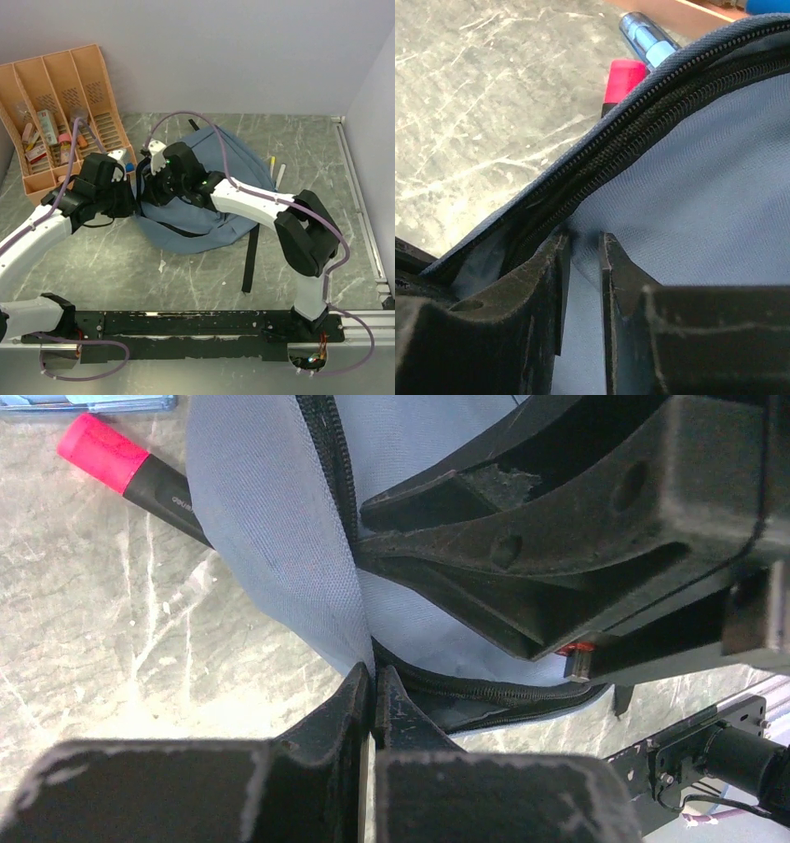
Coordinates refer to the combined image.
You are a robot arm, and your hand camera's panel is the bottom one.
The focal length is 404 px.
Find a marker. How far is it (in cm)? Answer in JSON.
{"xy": [135, 471], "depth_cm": 20.7}
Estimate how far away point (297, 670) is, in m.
0.276
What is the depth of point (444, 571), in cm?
13.1
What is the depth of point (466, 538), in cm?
10.7
